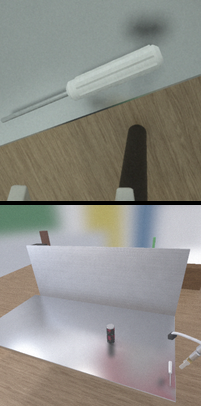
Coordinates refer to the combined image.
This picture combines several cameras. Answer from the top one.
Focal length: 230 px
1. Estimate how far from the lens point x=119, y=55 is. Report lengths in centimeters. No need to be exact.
Close to 18 cm.
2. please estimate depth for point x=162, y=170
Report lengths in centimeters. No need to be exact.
I'd say 120 cm.
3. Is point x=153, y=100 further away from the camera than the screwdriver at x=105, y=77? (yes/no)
Yes.
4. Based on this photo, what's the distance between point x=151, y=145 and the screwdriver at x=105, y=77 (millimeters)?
About 1055 mm, straight-line.
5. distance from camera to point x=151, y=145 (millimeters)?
It's about 1169 mm away.
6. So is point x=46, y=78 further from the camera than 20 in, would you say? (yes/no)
No.
